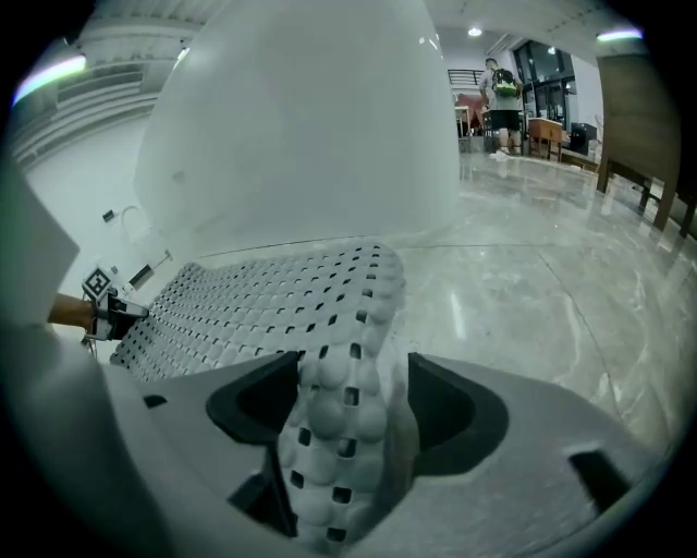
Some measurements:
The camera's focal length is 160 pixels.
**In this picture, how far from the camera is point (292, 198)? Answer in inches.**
I'd say 11.6 inches.

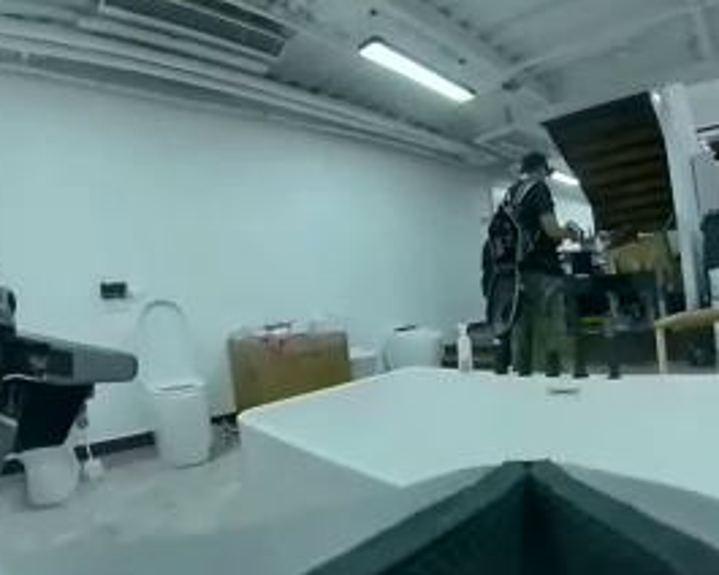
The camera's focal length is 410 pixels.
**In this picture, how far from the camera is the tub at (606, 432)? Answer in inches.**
I'd say 26.8 inches.

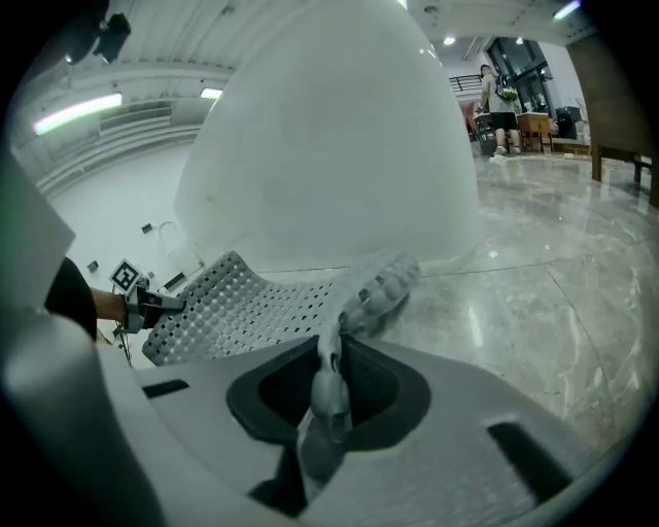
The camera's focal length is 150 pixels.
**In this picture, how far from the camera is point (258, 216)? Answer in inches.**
I'd say 17.7 inches.

